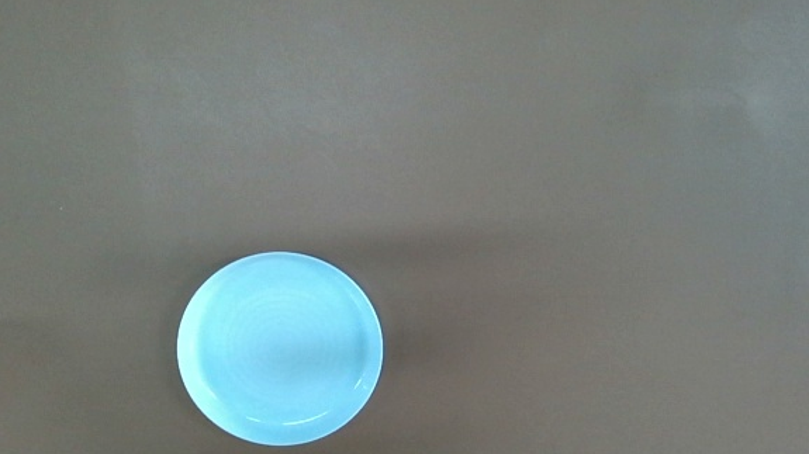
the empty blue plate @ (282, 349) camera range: 50.9 cm
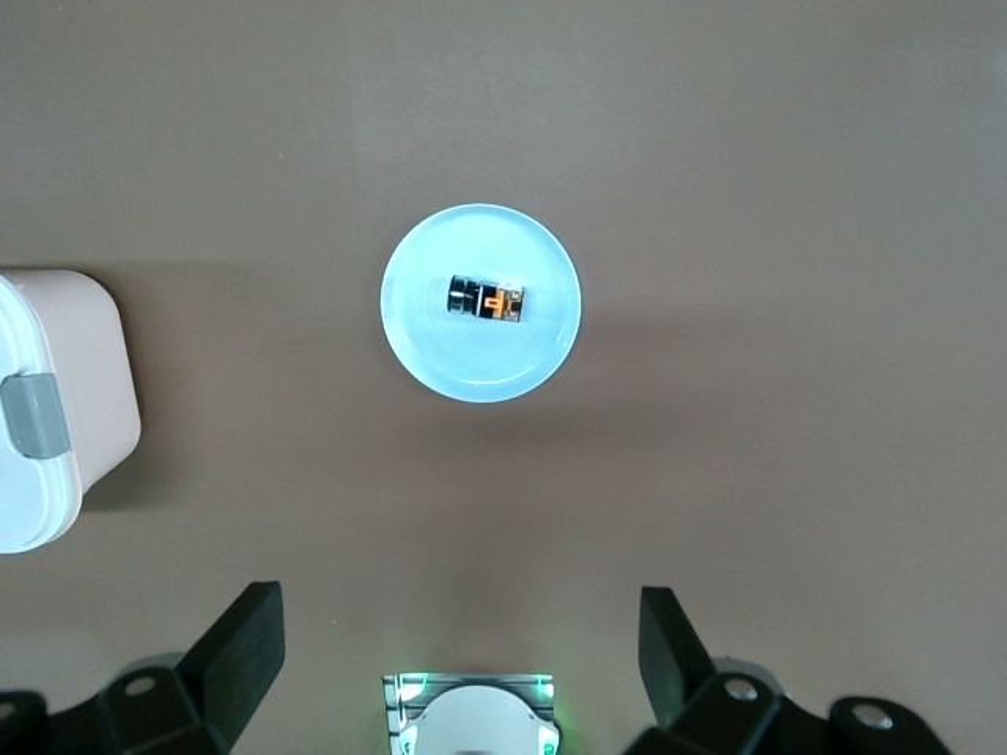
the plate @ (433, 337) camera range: 58.8 cm
